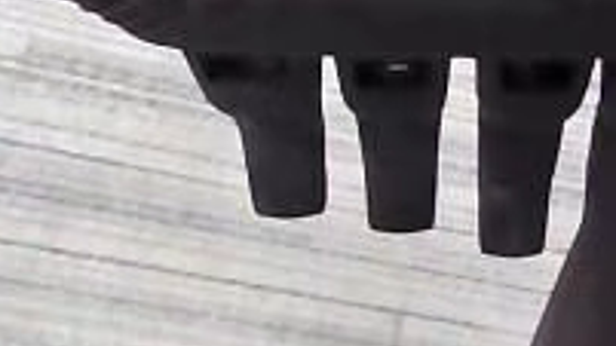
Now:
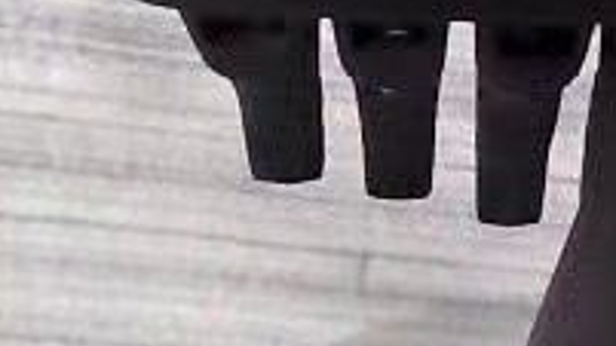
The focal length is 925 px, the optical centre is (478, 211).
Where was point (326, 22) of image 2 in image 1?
on the gripper
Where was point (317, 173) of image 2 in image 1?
on the gripper
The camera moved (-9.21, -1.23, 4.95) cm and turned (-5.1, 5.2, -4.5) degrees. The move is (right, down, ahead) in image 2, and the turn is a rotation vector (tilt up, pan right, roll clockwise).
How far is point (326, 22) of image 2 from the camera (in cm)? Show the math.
Same point in image 1: it moves with the camera, so can't triangulate
Estimated depth ≈ 6.5 cm
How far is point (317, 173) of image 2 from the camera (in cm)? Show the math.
Same point in image 1: it moves with the camera, so can't triangulate
Estimated depth ≈ 6.4 cm
